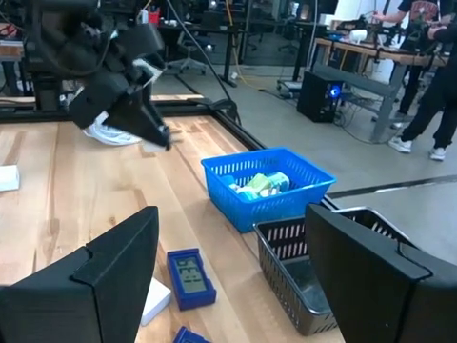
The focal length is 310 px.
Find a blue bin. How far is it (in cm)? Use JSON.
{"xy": [245, 211], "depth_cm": 36.5}
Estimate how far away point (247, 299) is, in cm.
30.1
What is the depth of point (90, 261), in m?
0.067
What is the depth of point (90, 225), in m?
0.380
